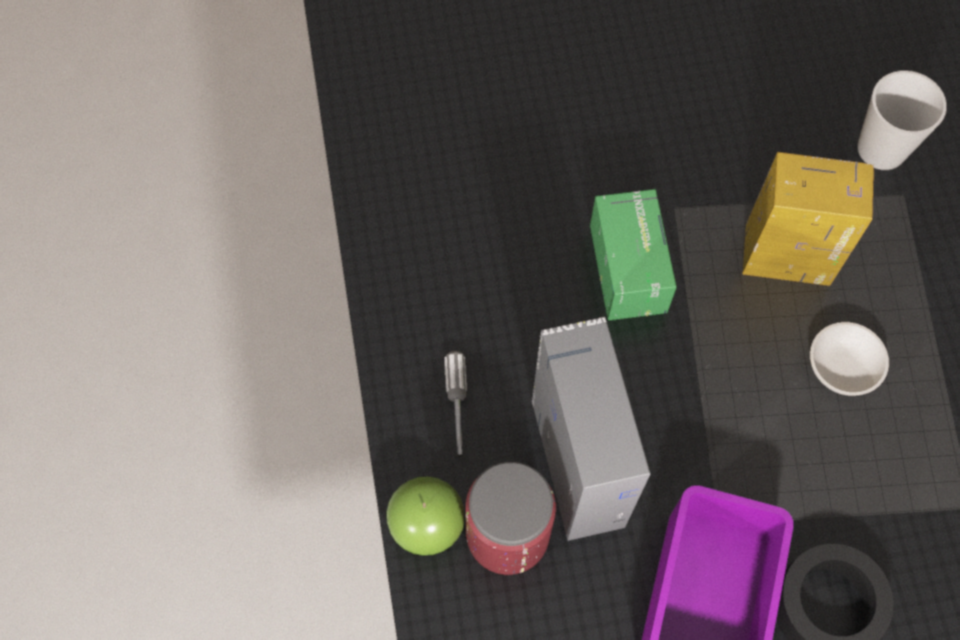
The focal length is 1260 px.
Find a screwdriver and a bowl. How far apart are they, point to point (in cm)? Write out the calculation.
Screwdriver: at (456, 388), depth ≈ 137.0 cm
Bowl: at (849, 359), depth ≈ 140.2 cm
Offset across the image ≈ 43.7 cm
Depth offset = 140.2 − 137.0 = 3.2 cm
Distance = √(offset across the image² + depth offset²) = √(43.7² + 3.2²) = 43.8 cm
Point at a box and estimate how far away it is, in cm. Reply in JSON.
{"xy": [808, 218], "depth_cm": 130.4}
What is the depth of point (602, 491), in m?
1.159
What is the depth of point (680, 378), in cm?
139.7
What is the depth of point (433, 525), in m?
1.263
